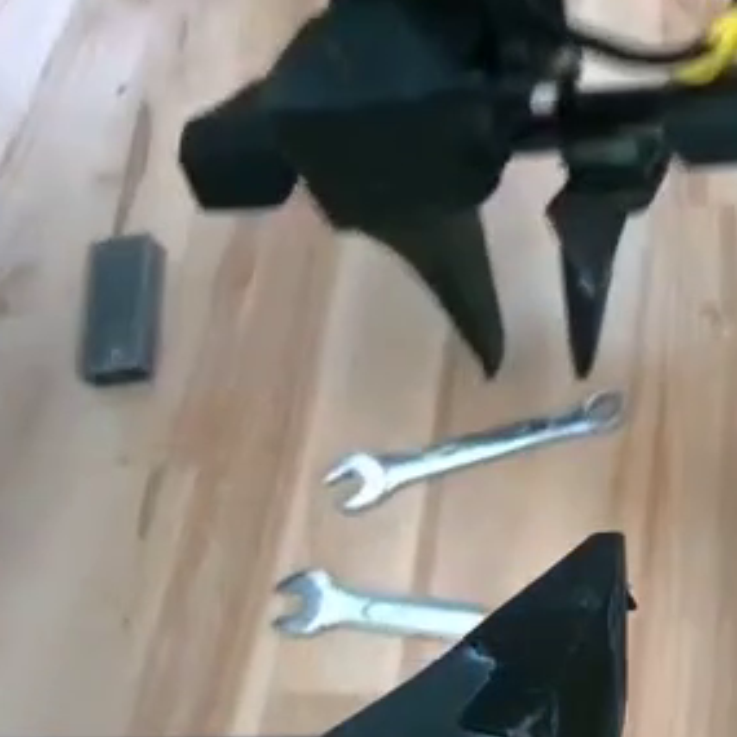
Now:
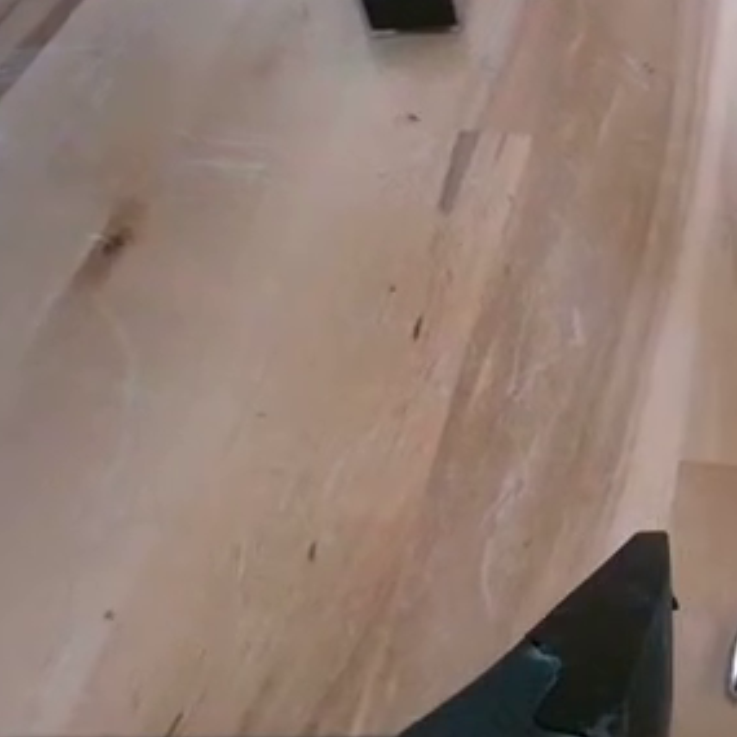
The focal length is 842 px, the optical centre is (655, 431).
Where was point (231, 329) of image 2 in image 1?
[18, 636]
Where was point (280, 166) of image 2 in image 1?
[41, 509]
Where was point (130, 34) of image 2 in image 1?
out of view
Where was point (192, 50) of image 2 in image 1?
out of view
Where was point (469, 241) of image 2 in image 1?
[156, 555]
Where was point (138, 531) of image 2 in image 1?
out of view
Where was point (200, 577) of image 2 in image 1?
out of view
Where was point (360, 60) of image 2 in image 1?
[90, 412]
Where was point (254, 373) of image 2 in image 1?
[33, 664]
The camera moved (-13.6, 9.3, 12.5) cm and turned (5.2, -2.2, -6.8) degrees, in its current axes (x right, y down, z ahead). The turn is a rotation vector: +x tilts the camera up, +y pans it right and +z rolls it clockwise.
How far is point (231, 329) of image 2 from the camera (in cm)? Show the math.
Same point in image 1: (18, 636)
Lens distortion: too large to triangulate
Depth ≈ 16.9 cm
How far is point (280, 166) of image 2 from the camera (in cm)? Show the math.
Same point in image 1: (41, 509)
Lens distortion: too large to triangulate
Depth ≈ 19.4 cm
